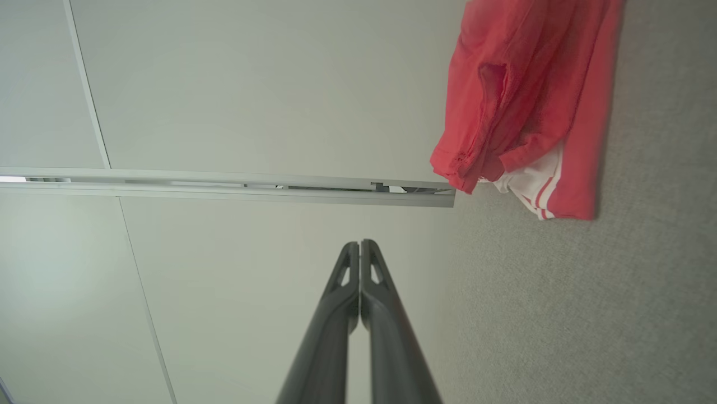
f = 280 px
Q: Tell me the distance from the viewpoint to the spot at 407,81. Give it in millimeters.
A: Depth: 692mm.
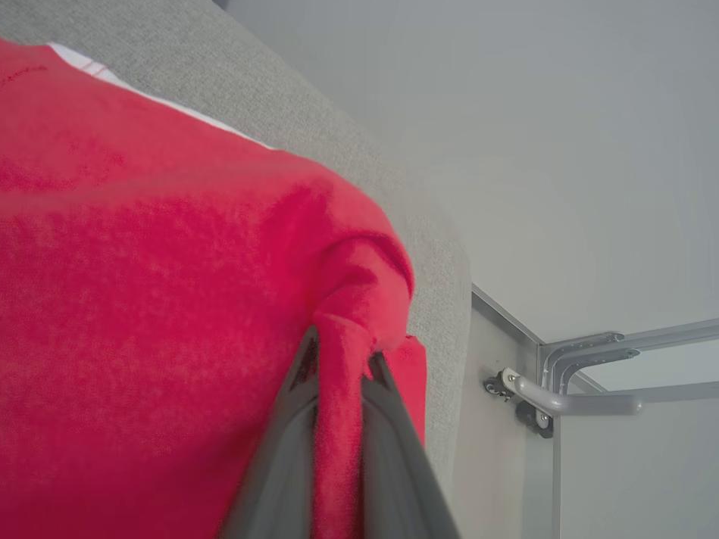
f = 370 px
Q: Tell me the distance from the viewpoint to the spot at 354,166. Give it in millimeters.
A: Depth: 298mm.
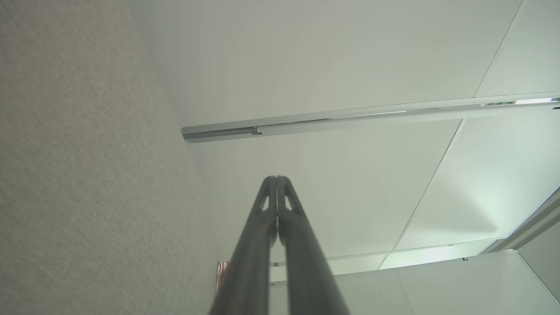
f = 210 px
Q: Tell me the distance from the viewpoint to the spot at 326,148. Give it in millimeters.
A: Depth: 824mm.
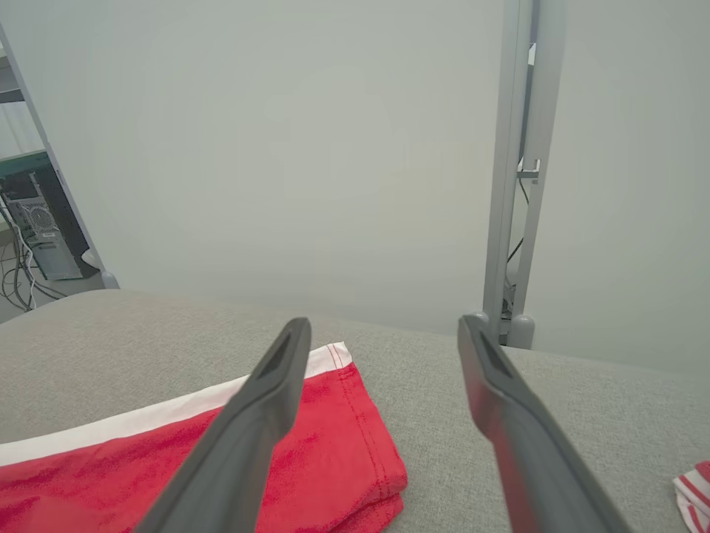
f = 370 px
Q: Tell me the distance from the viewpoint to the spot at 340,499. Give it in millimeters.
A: Depth: 198mm.
